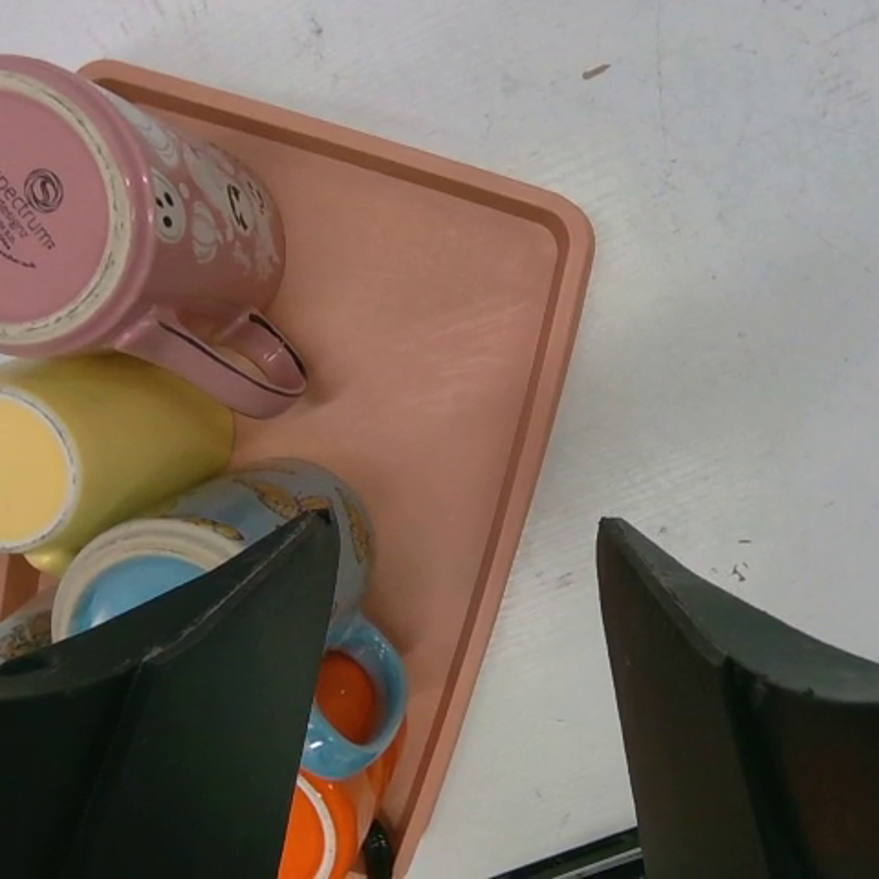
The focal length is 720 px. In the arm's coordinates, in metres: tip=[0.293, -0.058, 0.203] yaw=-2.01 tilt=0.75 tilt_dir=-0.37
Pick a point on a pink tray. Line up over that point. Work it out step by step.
Pink tray: pixel (431, 297)
Going straight down, the gripper lands at: (507, 431)
Error right in the picture ≈ -0.034 m
Error up in the picture ≈ 0.059 m
Picture right, in the arm's axes = (cos(yaw), sin(yaw)) = (cos(-2.01), sin(-2.01)) = (-0.425, -0.905)
Picture up, in the arm's axes = (-sin(yaw), cos(yaw)) = (0.905, -0.425)
Move = error right · picture right + error up · picture up = -0.034 · (-0.425, -0.905) + 0.059 · (0.905, -0.425) = (0.068, 0.006) m
Goal = tip + move = (0.293, -0.058) + (0.068, 0.006) = (0.361, -0.052) m
Distance to move = √(0.068² + 0.006²) = 0.068 m
Lined up before the move (within 0.02 m)? 0.068 ≥ 0.02, so no
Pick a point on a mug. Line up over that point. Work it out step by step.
Mug: pixel (77, 227)
Going straight down, the gripper lands at: (507, 431)
Error right in the picture ≈ -0.119 m
Error up in the picture ≈ 0.071 m
Picture right, in the arm's axes = (cos(yaw), sin(yaw)) = (cos(-2.01), sin(-2.01)) = (-0.425, -0.905)
Picture up, in the arm's axes = (-sin(yaw), cos(yaw)) = (0.905, -0.425)
Move = error right · picture right + error up · picture up = -0.119 · (-0.425, -0.905) + 0.071 · (0.905, -0.425) = (0.115, 0.078) m
Goal = tip + move = (0.293, -0.058) + (0.115, 0.078) = (0.408, 0.020) m
Distance to move = √(0.115² + 0.078²) = 0.139 m
Lined up before the move (within 0.02 m)? 0.139 ≥ 0.02, so no
